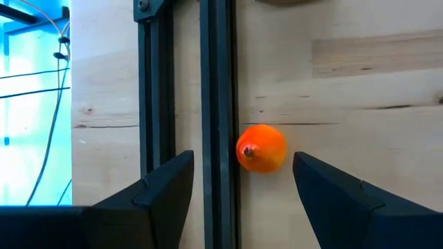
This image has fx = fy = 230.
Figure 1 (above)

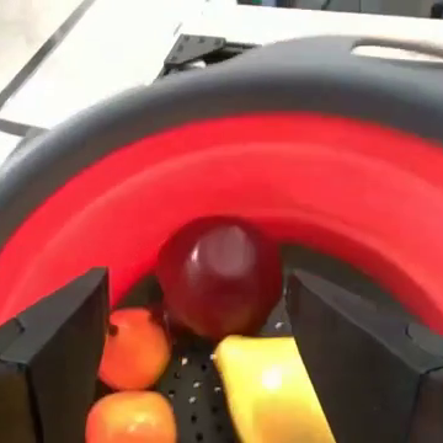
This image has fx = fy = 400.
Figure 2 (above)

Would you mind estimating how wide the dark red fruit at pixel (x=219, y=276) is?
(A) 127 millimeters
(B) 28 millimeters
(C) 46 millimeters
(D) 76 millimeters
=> (C)
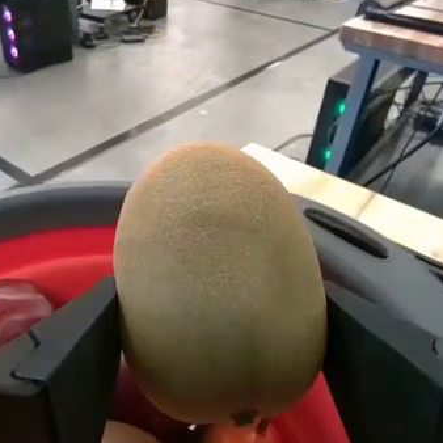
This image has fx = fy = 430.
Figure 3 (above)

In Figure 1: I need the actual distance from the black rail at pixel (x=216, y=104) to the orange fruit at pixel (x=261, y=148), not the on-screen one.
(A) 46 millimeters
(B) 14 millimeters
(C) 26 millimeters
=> (A)
